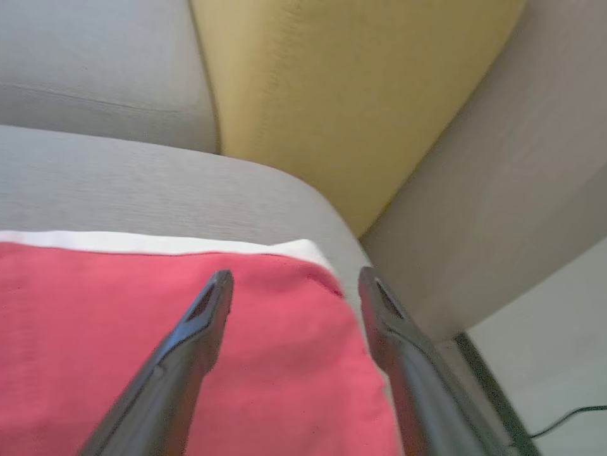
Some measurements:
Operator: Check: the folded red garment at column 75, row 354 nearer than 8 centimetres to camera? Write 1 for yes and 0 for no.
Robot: 0
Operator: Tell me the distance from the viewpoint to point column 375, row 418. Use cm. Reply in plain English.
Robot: Along the camera's viewing axis, point column 375, row 418 is 17.3 centimetres out.
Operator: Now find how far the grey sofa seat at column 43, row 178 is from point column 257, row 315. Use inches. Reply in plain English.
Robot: distance from point column 257, row 315 to the grey sofa seat at column 43, row 178 is roughly 6.8 inches
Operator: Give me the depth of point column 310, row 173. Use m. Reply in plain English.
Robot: Point column 310, row 173 appears at a camera distance of 0.464 metres.
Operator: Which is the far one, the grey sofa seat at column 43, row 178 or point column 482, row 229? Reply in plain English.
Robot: Between the grey sofa seat at column 43, row 178 and point column 482, row 229, the one lying at greater depth is point column 482, row 229.
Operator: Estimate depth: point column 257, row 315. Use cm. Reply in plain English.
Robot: Along the camera's viewing axis, point column 257, row 315 is 18.7 centimetres out.
